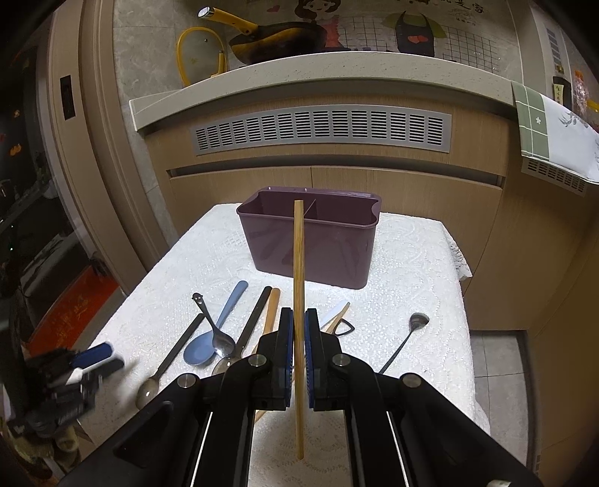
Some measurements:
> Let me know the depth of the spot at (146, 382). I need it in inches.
8.4 in
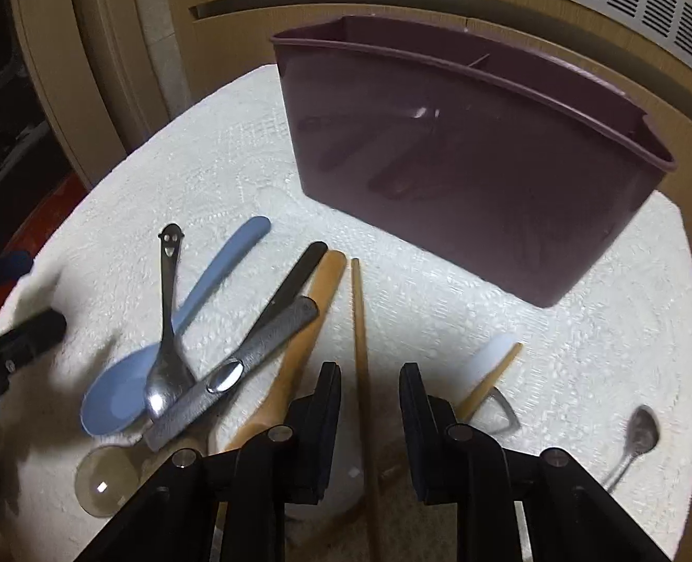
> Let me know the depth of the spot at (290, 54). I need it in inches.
4.8 in
